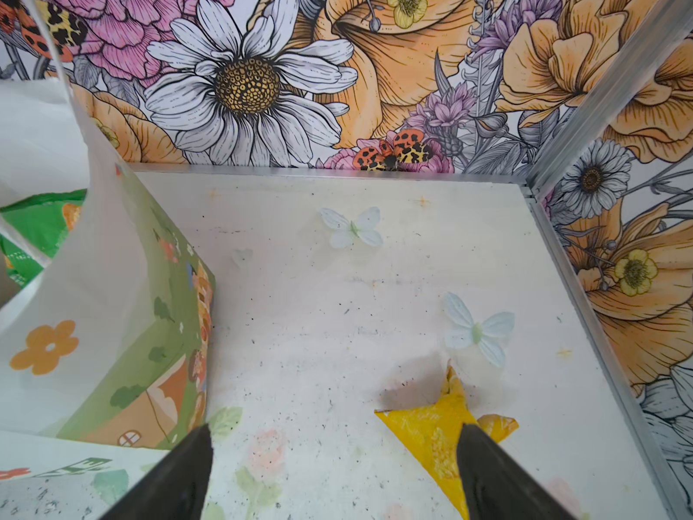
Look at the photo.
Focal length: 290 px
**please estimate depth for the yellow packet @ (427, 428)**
About 28.2 cm from the camera.

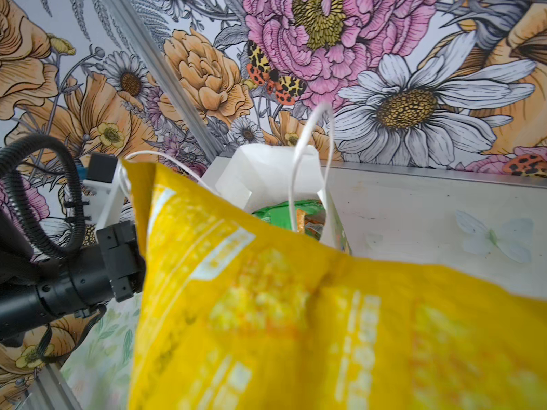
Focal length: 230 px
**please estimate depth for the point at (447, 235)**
About 41.5 cm from the camera.

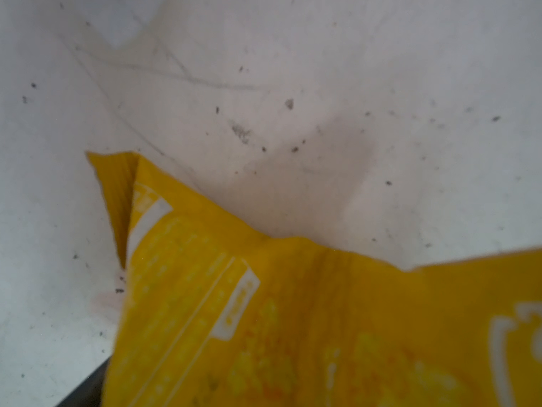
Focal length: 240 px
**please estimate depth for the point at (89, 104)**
About 7.7 cm from the camera.

